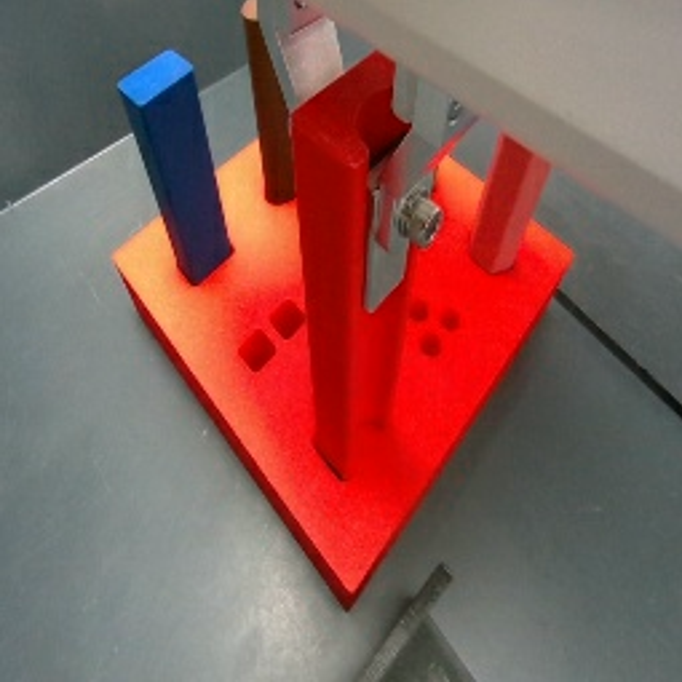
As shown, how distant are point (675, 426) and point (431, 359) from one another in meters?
0.186

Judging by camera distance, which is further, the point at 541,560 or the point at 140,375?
the point at 140,375

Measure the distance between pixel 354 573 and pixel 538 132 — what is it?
0.177m

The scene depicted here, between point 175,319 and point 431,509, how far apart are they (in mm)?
186

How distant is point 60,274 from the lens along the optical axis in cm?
33.9

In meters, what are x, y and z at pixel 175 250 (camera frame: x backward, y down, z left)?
(-0.261, -0.043, 0.105)

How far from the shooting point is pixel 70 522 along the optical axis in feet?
0.842

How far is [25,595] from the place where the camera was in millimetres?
239

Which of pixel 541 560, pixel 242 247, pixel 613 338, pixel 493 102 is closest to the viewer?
pixel 493 102

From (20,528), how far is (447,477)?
271mm

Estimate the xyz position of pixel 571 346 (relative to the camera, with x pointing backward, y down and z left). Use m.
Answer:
(-0.318, 0.003, -0.175)

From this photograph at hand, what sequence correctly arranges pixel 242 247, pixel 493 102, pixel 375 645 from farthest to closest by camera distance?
pixel 242 247, pixel 375 645, pixel 493 102

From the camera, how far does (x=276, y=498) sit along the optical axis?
0.230 meters

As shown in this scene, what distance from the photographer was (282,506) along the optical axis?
0.227 m

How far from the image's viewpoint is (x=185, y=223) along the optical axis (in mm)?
242

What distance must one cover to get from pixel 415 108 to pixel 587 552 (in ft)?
0.805

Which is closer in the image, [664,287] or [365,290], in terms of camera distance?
[365,290]

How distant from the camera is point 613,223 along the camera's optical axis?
308mm

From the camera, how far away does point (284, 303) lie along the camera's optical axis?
270mm

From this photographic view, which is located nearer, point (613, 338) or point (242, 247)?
point (242, 247)

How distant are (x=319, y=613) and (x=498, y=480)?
13.0cm

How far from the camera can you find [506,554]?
0.254m

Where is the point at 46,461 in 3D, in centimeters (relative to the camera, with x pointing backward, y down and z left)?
(-27.3, 6.0, 19.6)
